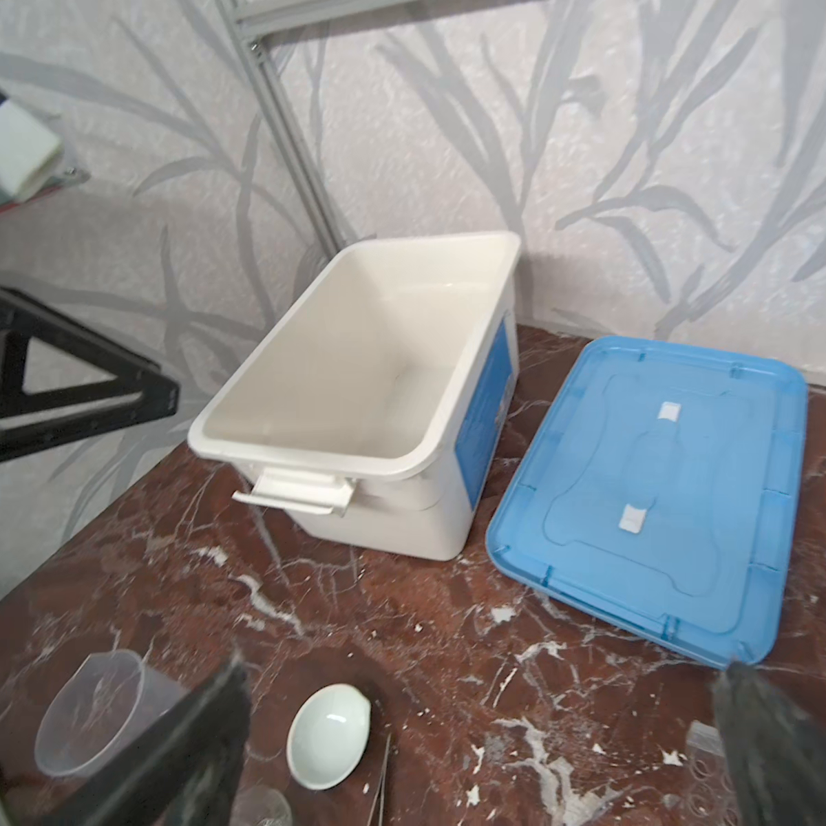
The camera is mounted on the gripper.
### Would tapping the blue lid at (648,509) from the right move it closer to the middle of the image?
Yes

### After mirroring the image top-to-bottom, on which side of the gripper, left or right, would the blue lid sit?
Right

